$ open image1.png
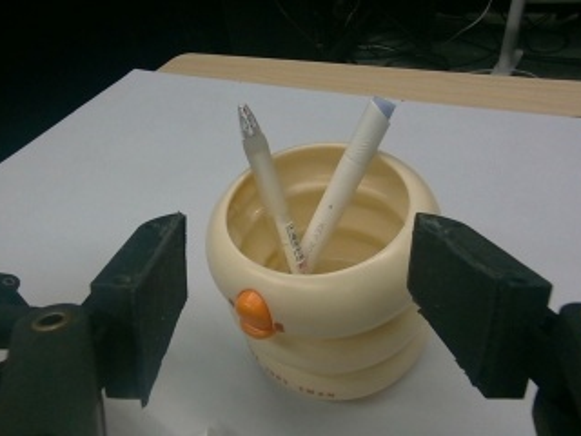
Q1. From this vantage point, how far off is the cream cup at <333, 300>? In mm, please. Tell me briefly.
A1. 140 mm from the camera.

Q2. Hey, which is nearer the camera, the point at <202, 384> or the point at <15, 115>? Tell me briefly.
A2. Should be the point at <202, 384>.

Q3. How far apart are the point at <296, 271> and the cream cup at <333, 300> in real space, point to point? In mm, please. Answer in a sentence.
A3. It comes to 54 mm.

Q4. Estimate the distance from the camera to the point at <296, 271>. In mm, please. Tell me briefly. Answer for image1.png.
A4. 193 mm, roughly.

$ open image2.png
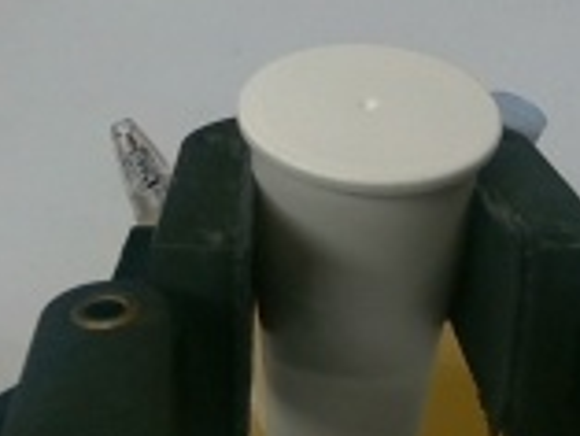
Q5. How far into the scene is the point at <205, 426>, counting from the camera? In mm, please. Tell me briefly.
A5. Maybe 82 mm.

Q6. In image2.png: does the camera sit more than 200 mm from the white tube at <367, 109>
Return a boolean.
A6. false

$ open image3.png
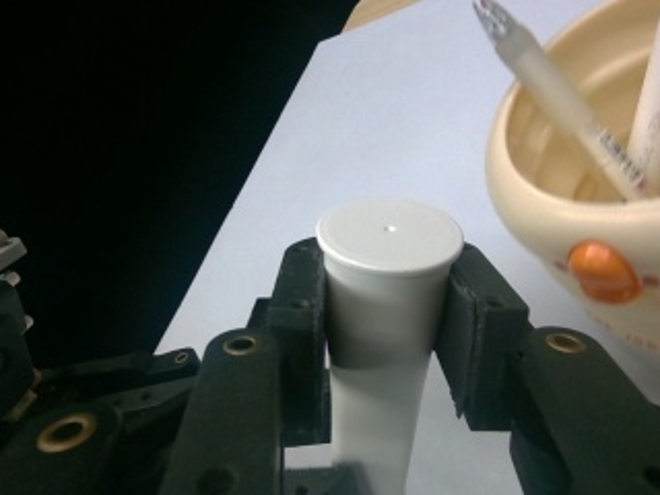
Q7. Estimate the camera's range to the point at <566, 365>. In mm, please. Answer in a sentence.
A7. Its depth is about 66 mm.

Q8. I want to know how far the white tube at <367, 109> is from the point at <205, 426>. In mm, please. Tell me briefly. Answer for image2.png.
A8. About 39 mm apart.

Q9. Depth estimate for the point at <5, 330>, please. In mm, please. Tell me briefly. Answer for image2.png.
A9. 272 mm, roughly.

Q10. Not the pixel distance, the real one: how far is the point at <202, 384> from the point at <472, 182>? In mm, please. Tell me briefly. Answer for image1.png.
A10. About 232 mm, straight-line.

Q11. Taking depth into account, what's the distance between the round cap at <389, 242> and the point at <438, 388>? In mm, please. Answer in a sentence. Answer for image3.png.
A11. It's about 171 mm.

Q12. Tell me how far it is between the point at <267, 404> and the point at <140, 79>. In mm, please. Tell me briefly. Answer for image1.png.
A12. About 488 mm, straight-line.

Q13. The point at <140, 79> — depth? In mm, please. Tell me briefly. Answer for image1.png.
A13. Close to 543 mm.

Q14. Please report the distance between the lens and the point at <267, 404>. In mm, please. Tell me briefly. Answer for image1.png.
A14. Maybe 211 mm.

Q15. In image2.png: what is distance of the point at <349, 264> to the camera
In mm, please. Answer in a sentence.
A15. I'd estimate 89 mm.

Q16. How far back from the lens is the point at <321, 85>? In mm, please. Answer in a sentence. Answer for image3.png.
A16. The depth is 510 mm.

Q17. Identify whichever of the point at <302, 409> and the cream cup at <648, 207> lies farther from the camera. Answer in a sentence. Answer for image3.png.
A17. The cream cup at <648, 207> sits farther back.

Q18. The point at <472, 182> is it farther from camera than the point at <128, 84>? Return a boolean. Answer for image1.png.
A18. false

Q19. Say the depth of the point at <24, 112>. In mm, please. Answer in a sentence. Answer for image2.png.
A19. That's 321 mm.

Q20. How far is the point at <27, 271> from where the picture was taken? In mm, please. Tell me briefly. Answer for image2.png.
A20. Estimated at 282 mm.

